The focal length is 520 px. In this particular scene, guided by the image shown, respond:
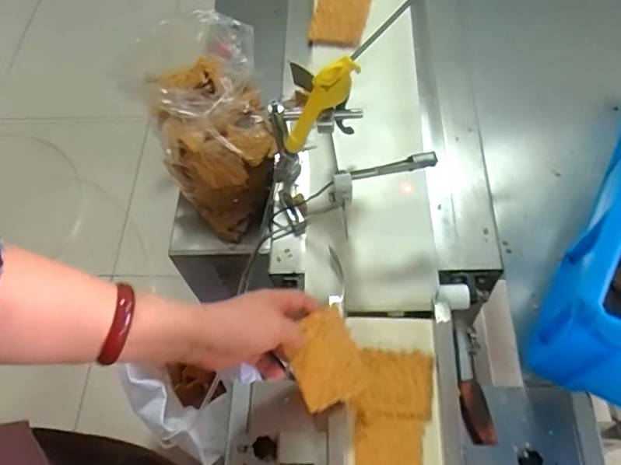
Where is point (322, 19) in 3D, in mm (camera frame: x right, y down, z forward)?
(20, -351, 864)

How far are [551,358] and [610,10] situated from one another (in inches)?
32.18

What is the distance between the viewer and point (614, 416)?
1023 millimetres

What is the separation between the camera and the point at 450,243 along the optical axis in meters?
0.658

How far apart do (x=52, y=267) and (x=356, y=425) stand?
34.4 cm

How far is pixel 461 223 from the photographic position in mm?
676

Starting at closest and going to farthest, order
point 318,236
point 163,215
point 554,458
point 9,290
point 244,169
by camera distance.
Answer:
point 9,290 < point 554,458 < point 318,236 < point 244,169 < point 163,215

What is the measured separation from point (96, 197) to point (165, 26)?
0.968 meters

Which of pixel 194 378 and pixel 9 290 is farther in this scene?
pixel 194 378

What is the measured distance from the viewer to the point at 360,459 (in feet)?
1.767

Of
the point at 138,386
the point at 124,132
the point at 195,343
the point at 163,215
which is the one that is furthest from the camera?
the point at 124,132

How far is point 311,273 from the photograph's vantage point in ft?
2.163

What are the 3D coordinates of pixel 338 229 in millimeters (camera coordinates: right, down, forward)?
(37, -4, 682)

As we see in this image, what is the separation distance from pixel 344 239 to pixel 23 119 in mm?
1459

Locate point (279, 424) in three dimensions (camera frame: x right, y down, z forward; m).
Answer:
(-0.033, 0.207, 0.565)

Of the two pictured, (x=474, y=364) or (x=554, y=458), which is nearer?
(x=554, y=458)

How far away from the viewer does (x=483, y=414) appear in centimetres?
54.6

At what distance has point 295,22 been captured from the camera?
3.305 feet

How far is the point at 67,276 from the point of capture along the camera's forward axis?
391 millimetres

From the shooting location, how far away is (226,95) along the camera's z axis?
2.233ft

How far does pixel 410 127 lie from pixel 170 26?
376mm

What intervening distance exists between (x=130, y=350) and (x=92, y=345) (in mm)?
30

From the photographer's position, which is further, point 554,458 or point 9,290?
point 554,458
